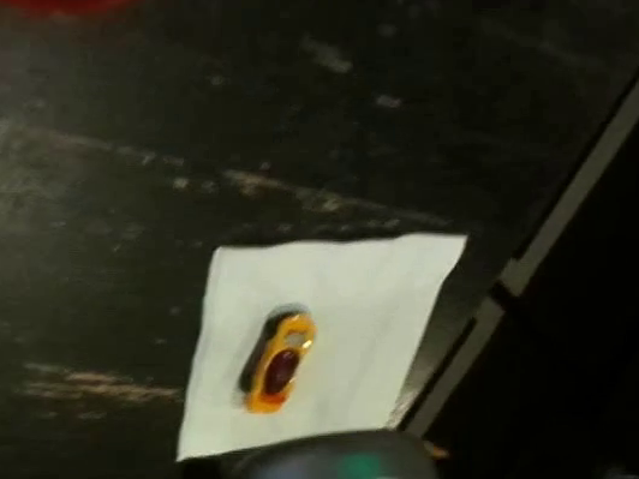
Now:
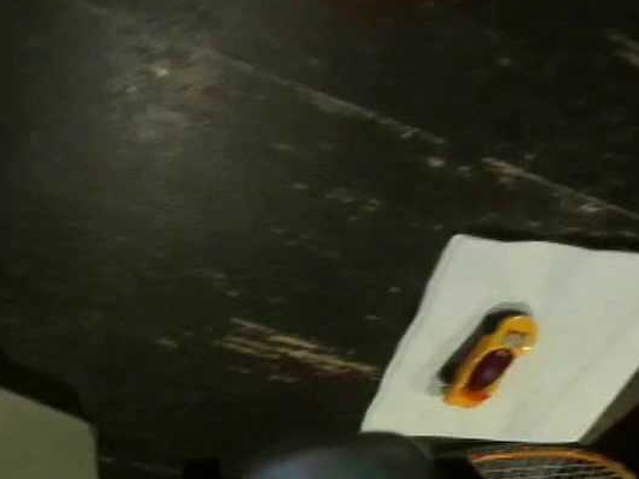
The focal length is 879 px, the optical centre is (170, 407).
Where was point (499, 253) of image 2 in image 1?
[261, 260]
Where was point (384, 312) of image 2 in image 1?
[171, 334]
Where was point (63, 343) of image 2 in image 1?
out of view
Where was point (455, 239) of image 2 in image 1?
[218, 253]
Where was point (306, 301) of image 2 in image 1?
[96, 335]
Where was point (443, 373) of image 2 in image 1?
[241, 383]
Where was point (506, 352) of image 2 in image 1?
[291, 352]
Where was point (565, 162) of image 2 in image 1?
[298, 166]
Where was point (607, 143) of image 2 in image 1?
[330, 144]
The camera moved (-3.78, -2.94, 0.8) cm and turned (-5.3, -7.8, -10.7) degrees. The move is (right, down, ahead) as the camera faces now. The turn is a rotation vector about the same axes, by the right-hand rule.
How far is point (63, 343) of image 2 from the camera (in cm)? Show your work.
Match in image 1: out of view, so can't triangulate
Estimated depth ~ 50.3 cm
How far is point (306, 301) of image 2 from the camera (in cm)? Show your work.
Match in image 1: (96, 335)
Lens distortion: small
Corrected for the turn = (96, 335) rotated by (5.3, 7.8, 10.7) degrees = (238, 251)
Parallax in x = 238 - 306 = -68 px
Pixels from centre = 238 - 170 = 68 px
Depth = (focal length * move right - pixels from centre * move ahead) / parallax = (879 * (-3.78) - 68 * 0.8) / (-68) = (-3322.62 - 54.4) / (-68) = -3377.02 / (-68) = 49.7 cm
